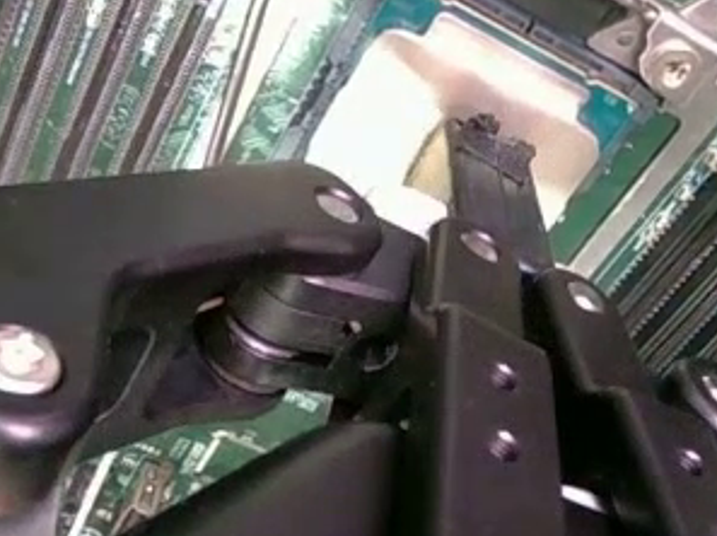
**Along the viewing direction, how far away is the surface at (554, 105)?**
About 0.153 metres

**Which of the surface at (440, 114) and the surface at (481, 327) is at the front, depth-wise?**
The surface at (481, 327)

**For the surface at (119, 220) and the surface at (677, 322), whose distance to the camera is larger?**
The surface at (677, 322)

**Guess how far the surface at (249, 375) is from the lens.**
About 0.113 metres

**What distance is the surface at (27, 252) from the camera at?**
About 0.083 metres

**The surface at (481, 327) to the surface at (677, 322), how far?**
About 0.096 metres

